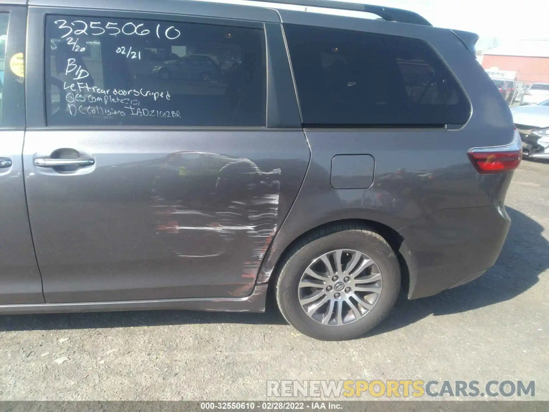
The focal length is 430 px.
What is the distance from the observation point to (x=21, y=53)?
215cm

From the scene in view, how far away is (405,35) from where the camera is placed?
8.40ft

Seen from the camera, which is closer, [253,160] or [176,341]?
[253,160]

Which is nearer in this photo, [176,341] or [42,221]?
[42,221]

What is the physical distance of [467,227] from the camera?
261cm

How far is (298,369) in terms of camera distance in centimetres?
251

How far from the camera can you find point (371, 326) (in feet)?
9.04

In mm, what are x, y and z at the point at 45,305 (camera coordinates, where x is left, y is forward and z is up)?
(1287, 2402, -557)

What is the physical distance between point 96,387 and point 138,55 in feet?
5.85

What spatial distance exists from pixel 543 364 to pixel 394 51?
210 cm

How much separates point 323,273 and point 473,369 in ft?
3.44

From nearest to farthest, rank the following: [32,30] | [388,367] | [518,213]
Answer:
[32,30]
[388,367]
[518,213]

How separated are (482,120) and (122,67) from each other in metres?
2.08

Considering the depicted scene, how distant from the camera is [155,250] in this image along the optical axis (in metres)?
2.36

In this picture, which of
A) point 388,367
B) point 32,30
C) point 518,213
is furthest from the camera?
point 518,213

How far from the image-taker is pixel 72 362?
2488mm

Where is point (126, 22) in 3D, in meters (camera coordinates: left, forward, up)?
(0.77, 2.22, 0.95)

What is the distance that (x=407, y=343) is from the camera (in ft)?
9.06

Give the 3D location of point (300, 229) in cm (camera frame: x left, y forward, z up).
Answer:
(-15, 242, -13)

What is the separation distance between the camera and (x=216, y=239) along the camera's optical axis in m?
2.38

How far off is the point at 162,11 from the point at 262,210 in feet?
3.85

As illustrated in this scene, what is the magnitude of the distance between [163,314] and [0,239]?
1.15 metres

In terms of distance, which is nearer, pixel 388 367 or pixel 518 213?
pixel 388 367
